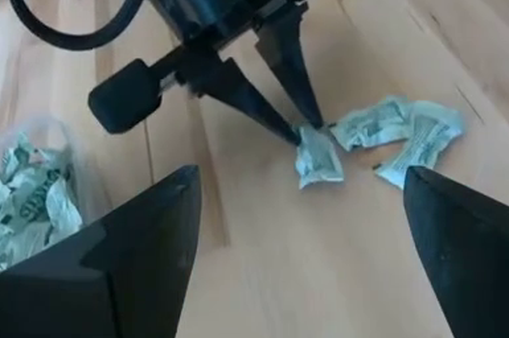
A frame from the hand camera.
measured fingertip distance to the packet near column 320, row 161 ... 14.8 centimeters
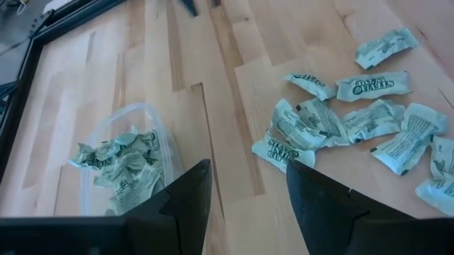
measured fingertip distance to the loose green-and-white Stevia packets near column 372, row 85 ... 16.4 centimeters
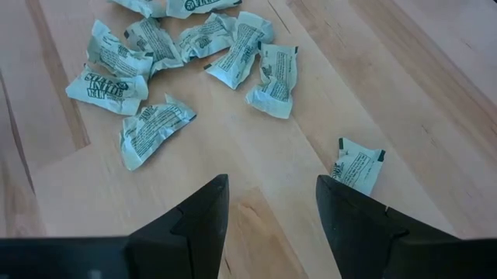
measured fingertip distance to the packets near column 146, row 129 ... 9.9 centimeters
